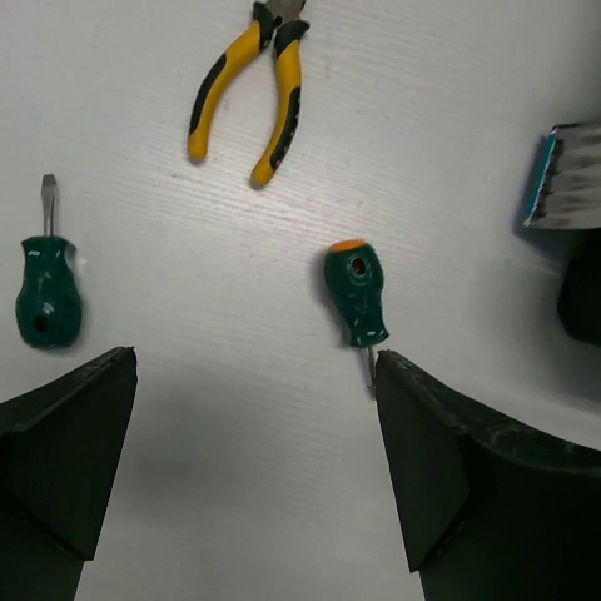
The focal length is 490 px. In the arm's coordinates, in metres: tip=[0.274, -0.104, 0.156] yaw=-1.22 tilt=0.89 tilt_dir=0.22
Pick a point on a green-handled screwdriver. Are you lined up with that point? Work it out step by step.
Green-handled screwdriver: pixel (356, 291)
Spot straight below the gripper: (225, 331)
Offset right in the picture ≈ 0.071 m
Offset up in the picture ≈ 0.024 m
Picture right, in the arm's axes = (cos(yaw), sin(yaw)) = (cos(-1.22), sin(-1.22)) = (0.344, -0.939)
Picture up, in the arm's axes = (-sin(yaw), cos(yaw)) = (0.939, 0.344)
Move = offset right * picture right + offset up * picture up = 0.071 * (0.344, -0.939) + 0.024 * (0.939, 0.344) = (0.047, -0.058) m
New position = tip + move = (0.274, -0.104) + (0.047, -0.058) = (0.321, -0.162) m
Length of the move = sqrt(0.047^2 + (-0.058)^2) = 0.075 m
Lined up (within 0.02 m)? 0.075 >= 0.02, so no
